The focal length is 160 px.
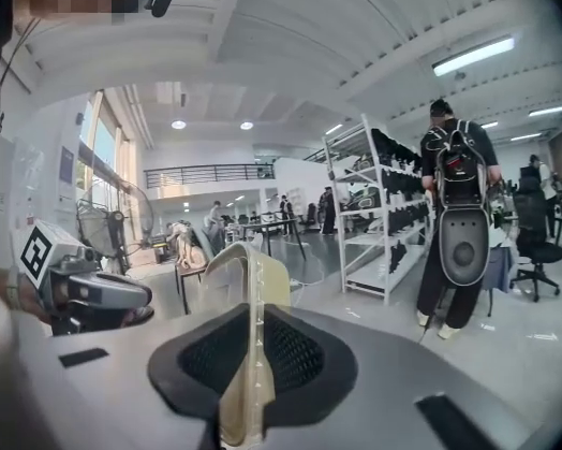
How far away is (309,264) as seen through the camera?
2.50 meters

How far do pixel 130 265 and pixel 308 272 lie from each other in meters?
4.78

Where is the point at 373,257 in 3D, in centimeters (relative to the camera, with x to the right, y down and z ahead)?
(159.2, 53.9, 260.5)

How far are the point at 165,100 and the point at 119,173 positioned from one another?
2701mm

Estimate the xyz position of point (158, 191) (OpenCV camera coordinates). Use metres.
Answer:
(-4.807, -1.349, 5.239)

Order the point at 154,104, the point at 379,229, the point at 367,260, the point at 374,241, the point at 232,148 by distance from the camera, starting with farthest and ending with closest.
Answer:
1. the point at 232,148
2. the point at 154,104
3. the point at 367,260
4. the point at 379,229
5. the point at 374,241

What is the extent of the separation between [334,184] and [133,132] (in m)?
6.48

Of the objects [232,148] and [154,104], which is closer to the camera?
[154,104]

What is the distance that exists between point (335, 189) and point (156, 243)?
533.8 centimetres

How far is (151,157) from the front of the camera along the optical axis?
502.9cm

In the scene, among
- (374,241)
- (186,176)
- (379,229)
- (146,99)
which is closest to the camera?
(374,241)

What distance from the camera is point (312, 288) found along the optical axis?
1787mm

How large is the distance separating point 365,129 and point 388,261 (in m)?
1.38

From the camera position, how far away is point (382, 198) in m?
1.50

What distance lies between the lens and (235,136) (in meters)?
6.50

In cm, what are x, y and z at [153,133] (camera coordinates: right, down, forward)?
(-487.0, -366.1, 469.0)

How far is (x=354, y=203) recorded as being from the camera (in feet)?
6.36

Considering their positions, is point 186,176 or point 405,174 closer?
point 405,174

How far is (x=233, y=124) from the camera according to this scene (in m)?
6.02

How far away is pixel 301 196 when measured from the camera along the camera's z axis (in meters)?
6.43

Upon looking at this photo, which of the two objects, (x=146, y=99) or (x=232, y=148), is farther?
(x=232, y=148)

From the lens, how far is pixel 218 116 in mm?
5384

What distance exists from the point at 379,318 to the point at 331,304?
562mm
